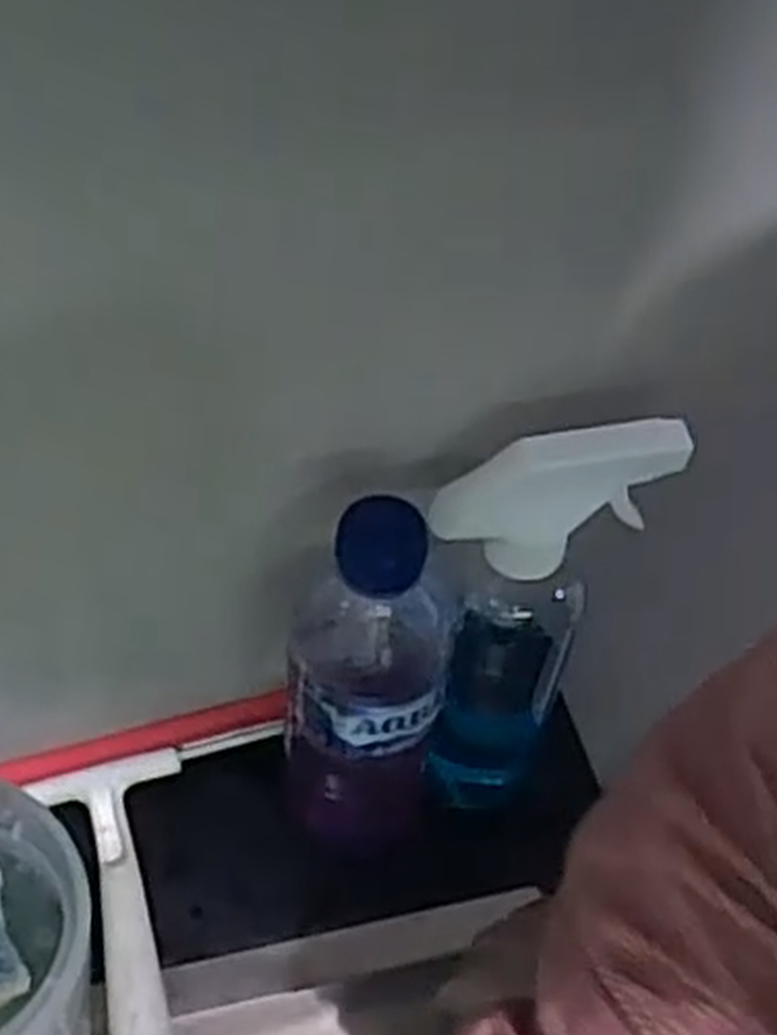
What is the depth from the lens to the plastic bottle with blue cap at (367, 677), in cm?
51.6
